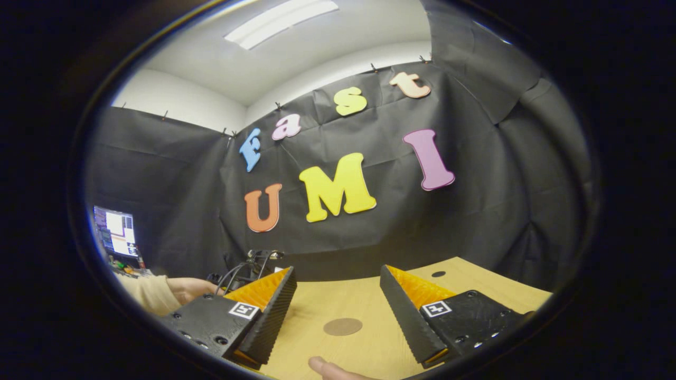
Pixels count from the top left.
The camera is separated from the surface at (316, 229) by 803 millimetres.
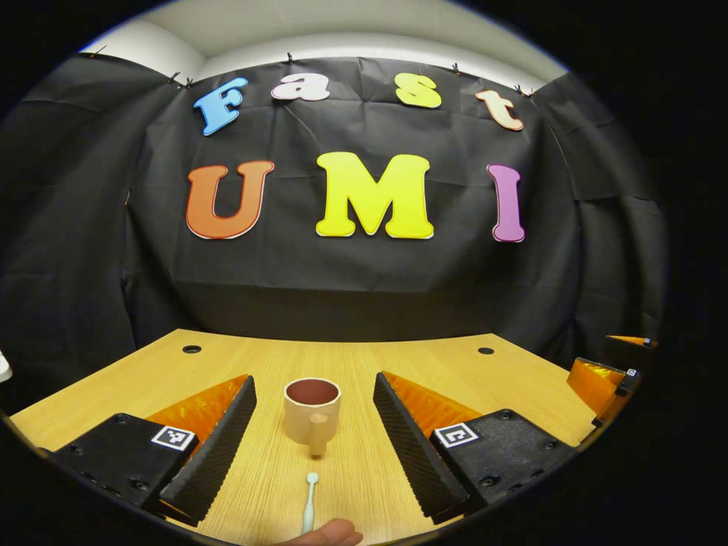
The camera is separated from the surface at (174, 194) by 564 millimetres.
